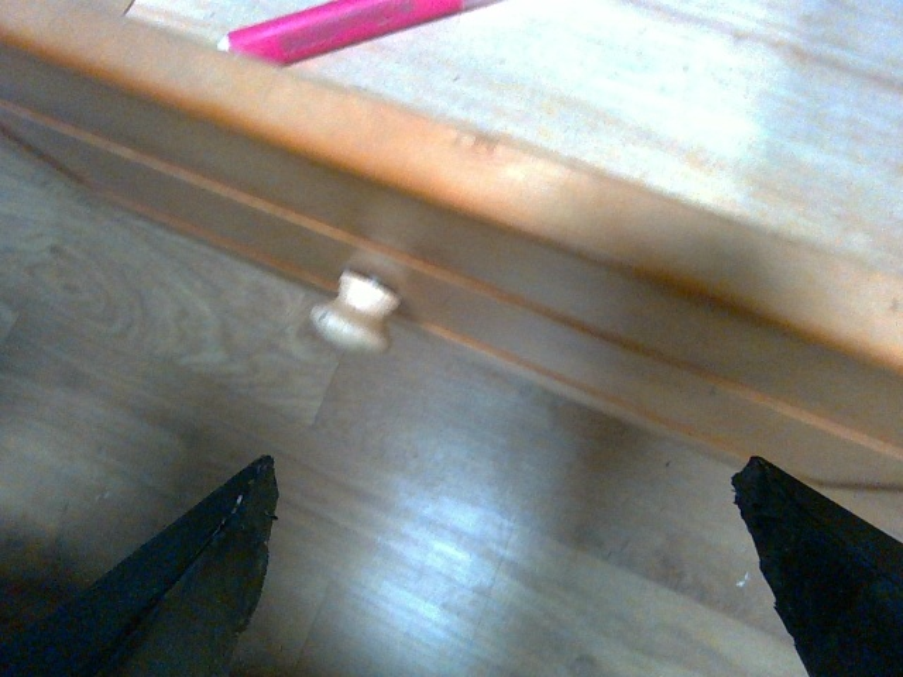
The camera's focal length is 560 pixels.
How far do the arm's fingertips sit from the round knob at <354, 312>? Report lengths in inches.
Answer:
3.0
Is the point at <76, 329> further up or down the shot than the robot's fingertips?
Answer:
up
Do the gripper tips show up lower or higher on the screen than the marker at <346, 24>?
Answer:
lower
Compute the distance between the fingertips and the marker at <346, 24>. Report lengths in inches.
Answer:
7.6
